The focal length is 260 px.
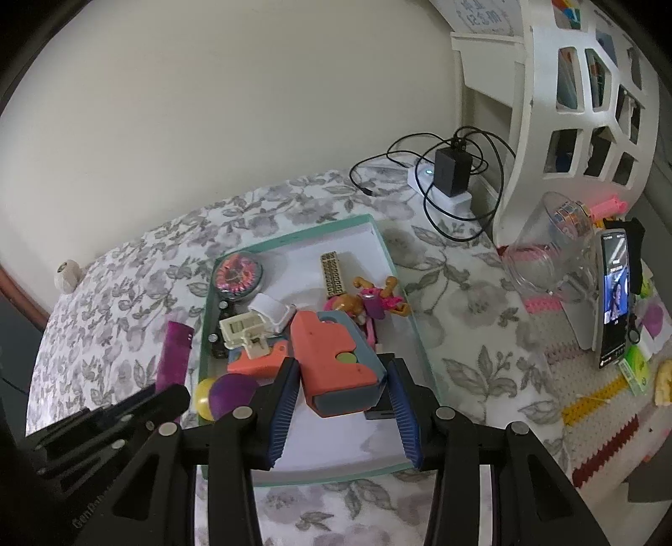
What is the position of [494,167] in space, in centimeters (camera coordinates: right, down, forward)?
(32.1, -26.6, 41.8)

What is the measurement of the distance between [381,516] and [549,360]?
243 millimetres

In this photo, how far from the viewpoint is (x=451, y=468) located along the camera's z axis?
5.4 cm

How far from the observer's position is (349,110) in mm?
420

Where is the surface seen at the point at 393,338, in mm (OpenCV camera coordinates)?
(55, 45, 263)

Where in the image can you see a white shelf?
(579, 97)

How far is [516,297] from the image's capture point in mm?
261

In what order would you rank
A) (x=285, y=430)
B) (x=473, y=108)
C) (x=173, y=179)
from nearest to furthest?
(x=285, y=430)
(x=473, y=108)
(x=173, y=179)

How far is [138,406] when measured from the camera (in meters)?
0.097

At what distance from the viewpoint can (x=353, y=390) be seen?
0.371ft

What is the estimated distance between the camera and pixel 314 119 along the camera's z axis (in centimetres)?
42.9

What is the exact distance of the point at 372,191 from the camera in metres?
0.409

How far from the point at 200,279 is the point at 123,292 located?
0.244m

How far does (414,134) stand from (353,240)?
1.081 feet

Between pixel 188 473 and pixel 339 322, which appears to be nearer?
pixel 188 473

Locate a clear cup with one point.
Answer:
[542,251]

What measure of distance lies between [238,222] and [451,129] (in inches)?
19.37

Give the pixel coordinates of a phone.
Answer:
(615,294)

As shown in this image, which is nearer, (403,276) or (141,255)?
(403,276)

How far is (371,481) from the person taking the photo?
7.41 inches
